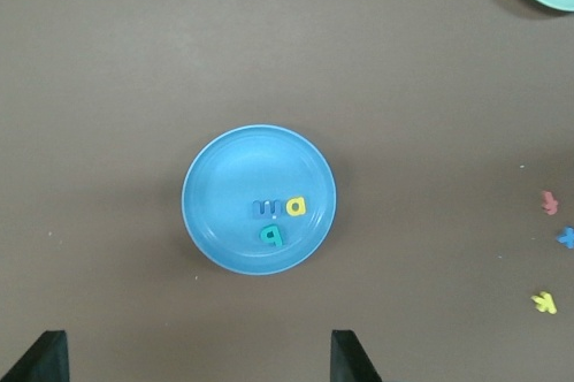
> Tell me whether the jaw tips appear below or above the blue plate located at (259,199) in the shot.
below
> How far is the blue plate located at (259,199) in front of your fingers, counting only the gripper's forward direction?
42.7 cm
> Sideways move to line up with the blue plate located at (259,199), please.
5.0 cm right
